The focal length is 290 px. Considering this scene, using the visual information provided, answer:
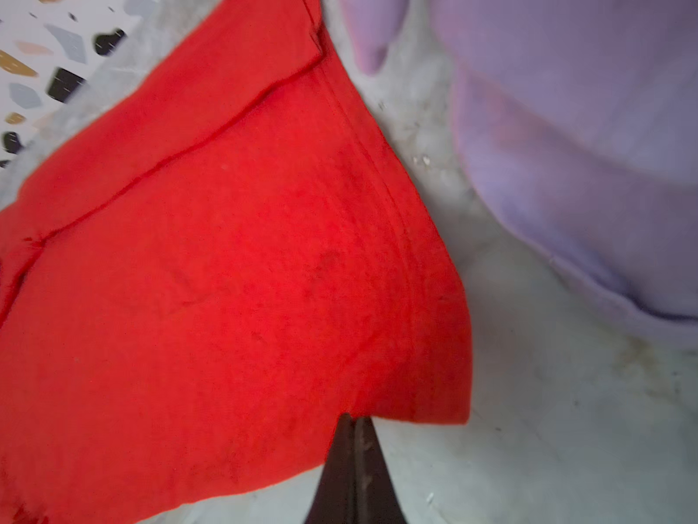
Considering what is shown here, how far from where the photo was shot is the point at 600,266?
0.308ft

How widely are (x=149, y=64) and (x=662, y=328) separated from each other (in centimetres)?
44.3

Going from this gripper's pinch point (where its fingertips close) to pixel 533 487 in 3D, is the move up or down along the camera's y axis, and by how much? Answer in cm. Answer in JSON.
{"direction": "down", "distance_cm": 2.8}

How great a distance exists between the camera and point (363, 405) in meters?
0.141

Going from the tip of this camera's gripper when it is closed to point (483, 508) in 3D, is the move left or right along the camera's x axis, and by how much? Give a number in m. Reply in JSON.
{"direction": "right", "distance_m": 0.051}

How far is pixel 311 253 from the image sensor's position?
172mm

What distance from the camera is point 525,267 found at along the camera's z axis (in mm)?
123

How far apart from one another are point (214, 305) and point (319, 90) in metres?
0.151

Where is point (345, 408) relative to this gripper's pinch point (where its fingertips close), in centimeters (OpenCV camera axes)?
(-0.2, 1.7, 5.0)

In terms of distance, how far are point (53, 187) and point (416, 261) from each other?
1.343ft

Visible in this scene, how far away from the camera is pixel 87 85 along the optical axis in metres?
0.390

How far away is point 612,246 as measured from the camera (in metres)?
0.088

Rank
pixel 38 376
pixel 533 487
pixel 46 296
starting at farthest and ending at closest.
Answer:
pixel 46 296 → pixel 38 376 → pixel 533 487

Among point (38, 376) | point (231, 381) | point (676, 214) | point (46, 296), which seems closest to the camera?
point (676, 214)

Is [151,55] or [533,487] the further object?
[151,55]

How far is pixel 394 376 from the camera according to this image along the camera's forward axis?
0.137m

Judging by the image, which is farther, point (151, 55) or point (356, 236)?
point (151, 55)

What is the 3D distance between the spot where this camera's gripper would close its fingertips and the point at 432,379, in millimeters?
50

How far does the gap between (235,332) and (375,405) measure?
0.099m

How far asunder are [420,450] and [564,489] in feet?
0.169

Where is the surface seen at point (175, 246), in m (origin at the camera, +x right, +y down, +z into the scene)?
(-0.135, -0.012, 0.231)

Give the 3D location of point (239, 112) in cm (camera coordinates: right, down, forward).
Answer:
(-8.2, -10.5, 22.2)

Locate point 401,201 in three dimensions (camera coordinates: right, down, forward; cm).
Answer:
(2.7, -2.9, 15.2)

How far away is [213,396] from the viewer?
0.184 m

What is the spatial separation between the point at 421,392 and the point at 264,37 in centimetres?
25.5

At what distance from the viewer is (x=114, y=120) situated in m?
0.285

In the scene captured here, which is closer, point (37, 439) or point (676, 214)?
point (676, 214)
